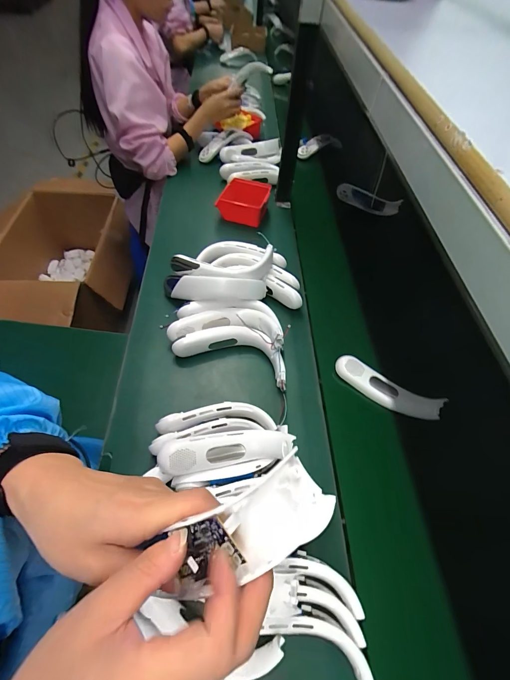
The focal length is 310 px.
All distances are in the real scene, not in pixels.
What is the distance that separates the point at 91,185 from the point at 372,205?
4.002 feet

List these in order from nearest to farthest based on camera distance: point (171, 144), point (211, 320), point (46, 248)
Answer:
1. point (211, 320)
2. point (171, 144)
3. point (46, 248)

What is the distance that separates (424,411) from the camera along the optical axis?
558 millimetres

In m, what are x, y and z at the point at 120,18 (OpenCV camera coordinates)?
(-0.341, -0.815, 0.789)

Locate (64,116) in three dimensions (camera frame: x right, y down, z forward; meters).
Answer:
(-0.684, -0.804, 1.118)

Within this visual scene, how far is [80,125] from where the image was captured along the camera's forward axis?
3.617ft

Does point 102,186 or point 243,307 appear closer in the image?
point 243,307

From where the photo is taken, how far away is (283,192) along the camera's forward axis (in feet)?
3.084

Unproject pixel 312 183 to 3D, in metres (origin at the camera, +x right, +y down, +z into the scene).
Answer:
(0.197, -0.537, 1.072)

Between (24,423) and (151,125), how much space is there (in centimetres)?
88.4

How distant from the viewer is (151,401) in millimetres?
602

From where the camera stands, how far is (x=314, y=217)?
3.608ft

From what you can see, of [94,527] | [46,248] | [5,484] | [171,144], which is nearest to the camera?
[94,527]

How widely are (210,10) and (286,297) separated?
176.6 centimetres

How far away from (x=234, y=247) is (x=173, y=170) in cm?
41.8

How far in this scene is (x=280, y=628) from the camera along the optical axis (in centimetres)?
37.6

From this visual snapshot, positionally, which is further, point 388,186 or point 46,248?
point 46,248

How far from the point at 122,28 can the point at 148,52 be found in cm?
7.8

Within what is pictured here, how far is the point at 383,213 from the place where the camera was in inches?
37.67

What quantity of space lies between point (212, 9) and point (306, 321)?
1.795m

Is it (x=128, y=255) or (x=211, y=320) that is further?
(x=128, y=255)

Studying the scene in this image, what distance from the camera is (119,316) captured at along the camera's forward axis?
4.435 feet

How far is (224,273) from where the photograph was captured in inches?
25.11
